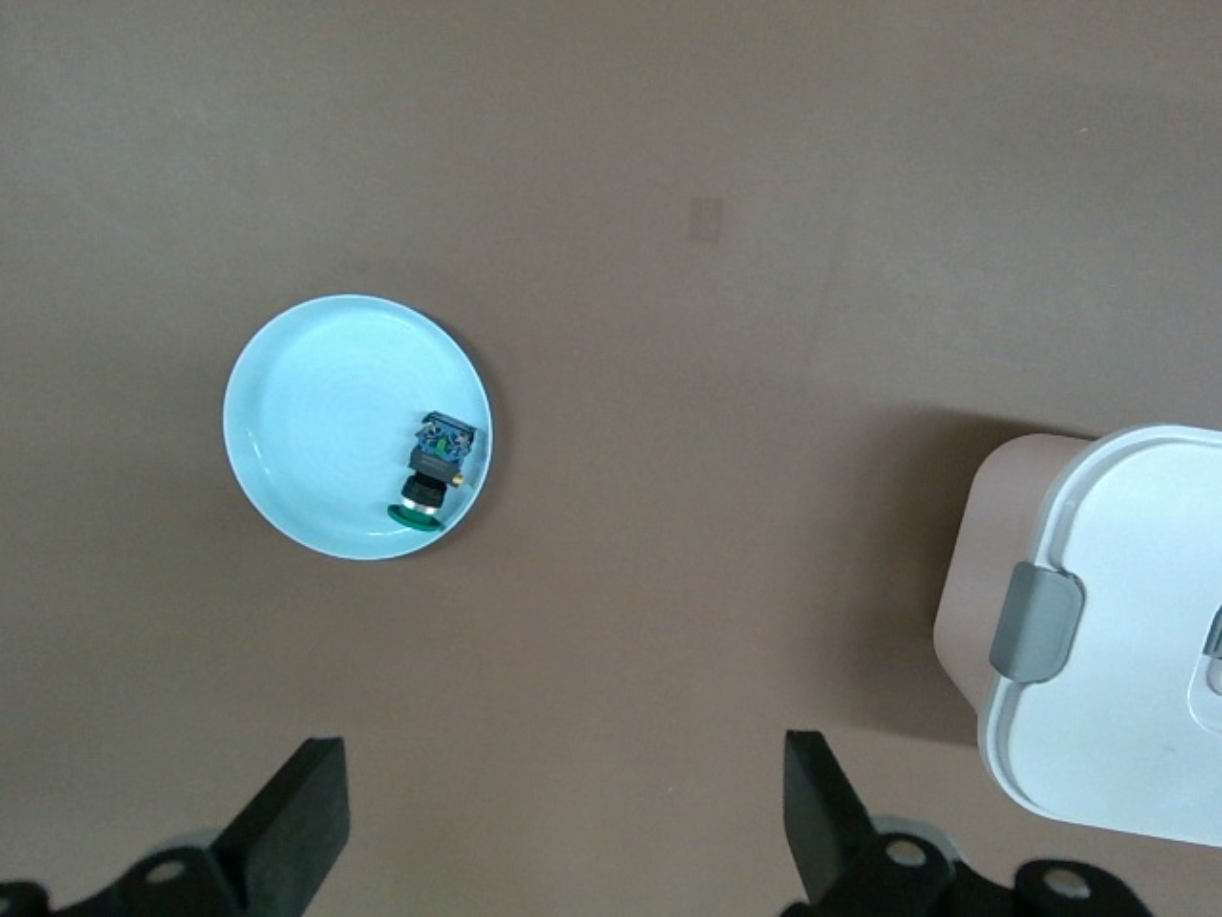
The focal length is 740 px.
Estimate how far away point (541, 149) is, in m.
0.488
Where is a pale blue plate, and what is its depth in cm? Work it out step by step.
Position in the image: (306, 411)
Endpoints: (260, 329), (455, 524)
Apparent size = sqrt((455 - 260)^2 + (524 - 329)^2) = 276 px
True size ≈ 18.4 cm
Distance = focal length * true size / apparent size = 740 * 18.4 / 276 = 49.3 cm
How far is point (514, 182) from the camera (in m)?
0.491
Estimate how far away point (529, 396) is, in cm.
52.1
